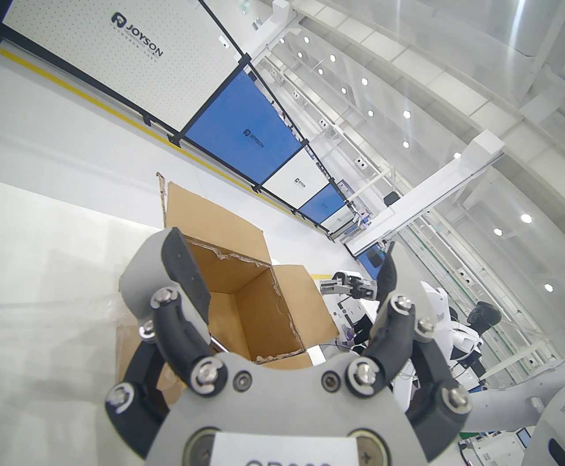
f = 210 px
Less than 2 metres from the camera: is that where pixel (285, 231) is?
No
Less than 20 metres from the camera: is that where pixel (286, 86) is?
Yes
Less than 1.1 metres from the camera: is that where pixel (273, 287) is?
Yes
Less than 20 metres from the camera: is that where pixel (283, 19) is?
Yes
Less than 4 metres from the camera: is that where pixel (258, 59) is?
No
